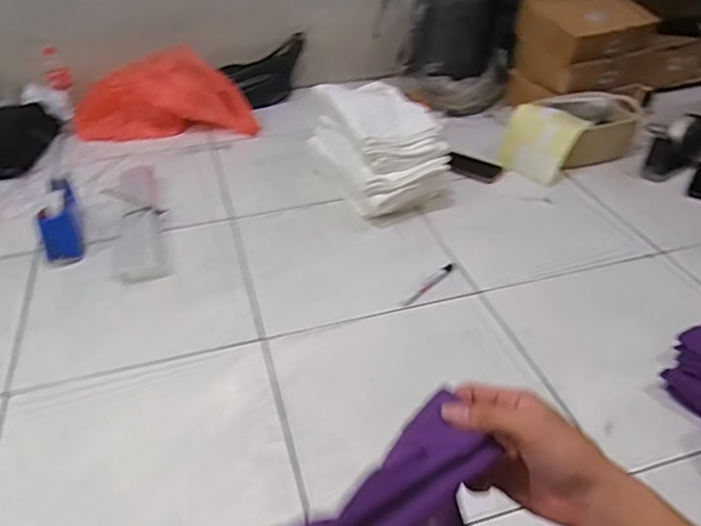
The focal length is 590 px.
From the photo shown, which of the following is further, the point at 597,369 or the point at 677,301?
the point at 677,301

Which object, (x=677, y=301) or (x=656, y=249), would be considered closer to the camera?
(x=677, y=301)

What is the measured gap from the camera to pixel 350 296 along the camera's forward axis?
110.9 cm

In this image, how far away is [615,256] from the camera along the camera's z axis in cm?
123.7

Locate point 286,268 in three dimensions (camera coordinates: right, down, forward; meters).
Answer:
(-0.127, 0.010, 1.181)

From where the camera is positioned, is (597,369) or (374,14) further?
(374,14)

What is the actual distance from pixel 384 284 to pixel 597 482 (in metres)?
0.737

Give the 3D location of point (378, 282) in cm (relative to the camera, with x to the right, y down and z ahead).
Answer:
(5.3, 3.8, 113.4)

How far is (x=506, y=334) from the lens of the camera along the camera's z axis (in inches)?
39.54

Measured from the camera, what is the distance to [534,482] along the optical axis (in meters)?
0.430

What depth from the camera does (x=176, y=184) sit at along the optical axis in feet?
4.820

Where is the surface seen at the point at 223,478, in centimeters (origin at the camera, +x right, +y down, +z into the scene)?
(-17.2, 29.3, 80.3)

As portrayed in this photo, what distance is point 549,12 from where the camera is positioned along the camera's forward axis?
1642mm

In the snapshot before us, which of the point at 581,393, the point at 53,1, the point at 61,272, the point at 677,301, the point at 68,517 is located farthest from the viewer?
the point at 53,1

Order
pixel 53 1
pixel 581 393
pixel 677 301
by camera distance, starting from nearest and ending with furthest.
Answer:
pixel 581 393 → pixel 677 301 → pixel 53 1

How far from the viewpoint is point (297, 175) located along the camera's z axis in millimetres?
1461

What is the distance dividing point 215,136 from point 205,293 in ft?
2.451

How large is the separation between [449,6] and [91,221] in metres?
1.384

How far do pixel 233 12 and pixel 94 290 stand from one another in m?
1.149

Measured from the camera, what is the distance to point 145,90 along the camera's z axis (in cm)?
172.0

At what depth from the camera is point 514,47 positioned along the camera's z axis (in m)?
1.832

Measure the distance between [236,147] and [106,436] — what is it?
961mm

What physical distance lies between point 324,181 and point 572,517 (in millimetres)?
1094
